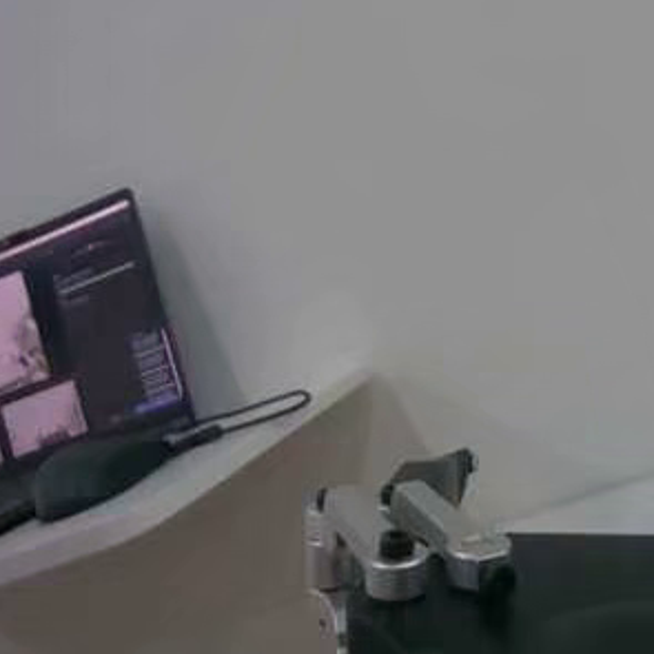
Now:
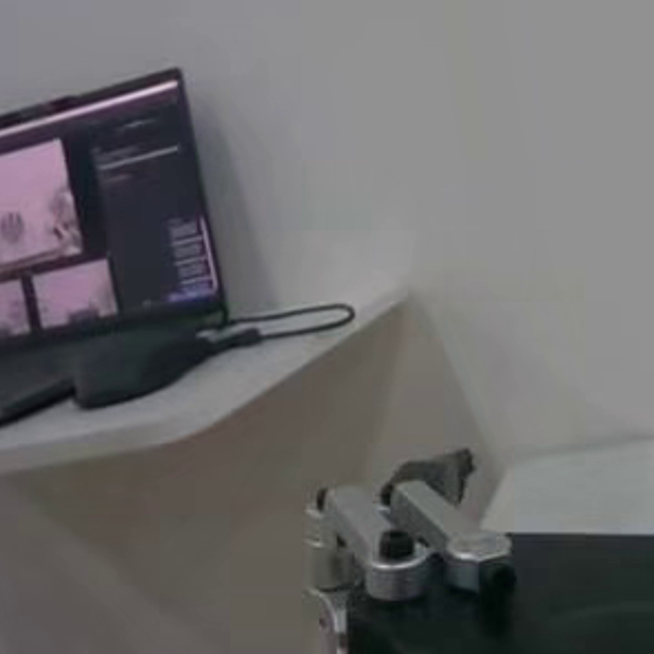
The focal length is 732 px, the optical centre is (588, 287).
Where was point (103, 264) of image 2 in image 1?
[69, 386]
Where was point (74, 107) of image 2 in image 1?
[31, 239]
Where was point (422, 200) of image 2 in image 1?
[373, 282]
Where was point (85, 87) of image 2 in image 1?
[38, 219]
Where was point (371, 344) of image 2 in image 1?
[341, 429]
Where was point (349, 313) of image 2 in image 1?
[305, 397]
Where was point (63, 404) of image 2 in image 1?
[27, 523]
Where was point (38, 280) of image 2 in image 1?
[7, 410]
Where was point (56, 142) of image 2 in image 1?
[17, 274]
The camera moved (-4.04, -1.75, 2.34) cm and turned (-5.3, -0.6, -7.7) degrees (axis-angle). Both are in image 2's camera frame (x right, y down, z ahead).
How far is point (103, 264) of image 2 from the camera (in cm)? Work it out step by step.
Match in image 1: (69, 386)
Lens distortion: too large to triangulate
Depth by eye ≈ 74.3 cm
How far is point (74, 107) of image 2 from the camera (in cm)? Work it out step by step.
Match in image 1: (31, 239)
Lens distortion: too large to triangulate
Depth by eye ≈ 73.8 cm
